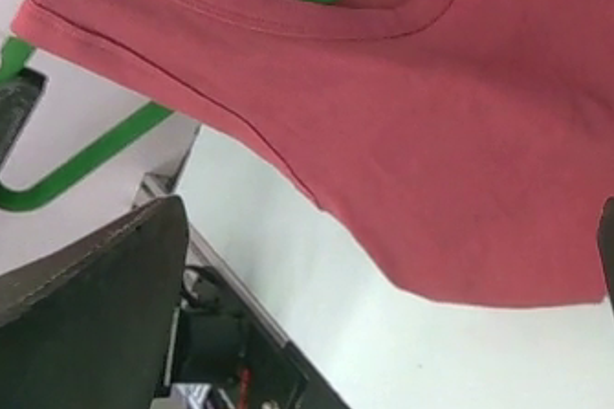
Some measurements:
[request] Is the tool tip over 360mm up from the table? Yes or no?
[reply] no
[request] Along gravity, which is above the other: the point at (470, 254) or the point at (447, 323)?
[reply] point at (470, 254)
